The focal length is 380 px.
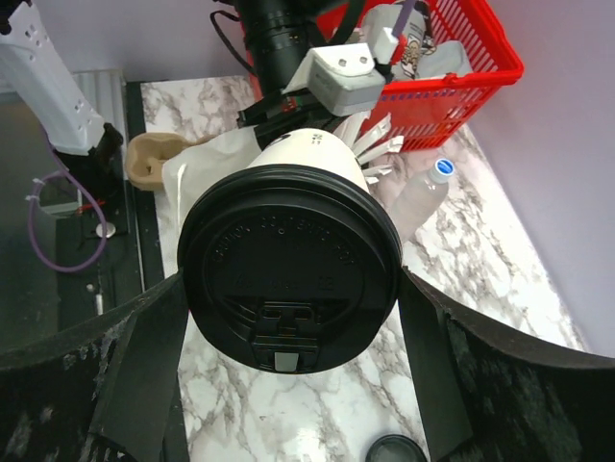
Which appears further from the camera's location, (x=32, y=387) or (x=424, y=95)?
(x=424, y=95)

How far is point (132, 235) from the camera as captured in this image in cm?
64.8

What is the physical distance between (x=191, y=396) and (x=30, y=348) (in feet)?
1.747

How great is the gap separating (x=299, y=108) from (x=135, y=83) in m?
0.655

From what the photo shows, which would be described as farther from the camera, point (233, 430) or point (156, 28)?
point (156, 28)

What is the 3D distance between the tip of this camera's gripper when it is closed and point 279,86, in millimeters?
228

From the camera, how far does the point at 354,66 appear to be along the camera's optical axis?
0.257 metres

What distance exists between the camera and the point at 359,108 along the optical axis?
0.271 metres

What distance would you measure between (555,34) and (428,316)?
749mm

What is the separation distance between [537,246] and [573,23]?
40.3cm

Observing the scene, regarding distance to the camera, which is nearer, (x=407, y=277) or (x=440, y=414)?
(x=440, y=414)

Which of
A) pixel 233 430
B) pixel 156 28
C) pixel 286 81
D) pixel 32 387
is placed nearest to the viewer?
pixel 32 387

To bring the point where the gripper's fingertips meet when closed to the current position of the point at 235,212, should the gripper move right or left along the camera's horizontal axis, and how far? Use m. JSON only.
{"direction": "left", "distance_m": 0.019}

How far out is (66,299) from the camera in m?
0.583

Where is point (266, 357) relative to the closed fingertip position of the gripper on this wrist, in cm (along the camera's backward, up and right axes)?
(-0.3, -3.1, -1.2)

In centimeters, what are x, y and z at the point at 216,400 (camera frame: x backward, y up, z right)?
(-55.7, -24.9, -13.9)

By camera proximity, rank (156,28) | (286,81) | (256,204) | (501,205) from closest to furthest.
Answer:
(256,204) < (286,81) < (156,28) < (501,205)

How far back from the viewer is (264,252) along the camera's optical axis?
0.134 m

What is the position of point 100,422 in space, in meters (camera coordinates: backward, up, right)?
(-0.084, -0.042, -0.047)

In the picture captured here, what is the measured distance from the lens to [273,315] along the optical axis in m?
0.146

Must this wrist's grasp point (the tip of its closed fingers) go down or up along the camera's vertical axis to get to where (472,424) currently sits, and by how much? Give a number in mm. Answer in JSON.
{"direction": "down", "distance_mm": 23}

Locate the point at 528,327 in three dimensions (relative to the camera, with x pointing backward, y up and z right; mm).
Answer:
(-687, -174, 400)

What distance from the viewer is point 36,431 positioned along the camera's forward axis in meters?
0.065

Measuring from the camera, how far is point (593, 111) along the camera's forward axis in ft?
1.993

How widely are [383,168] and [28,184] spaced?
61.1 cm

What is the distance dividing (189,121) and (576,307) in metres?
0.837

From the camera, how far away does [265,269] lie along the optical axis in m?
0.137
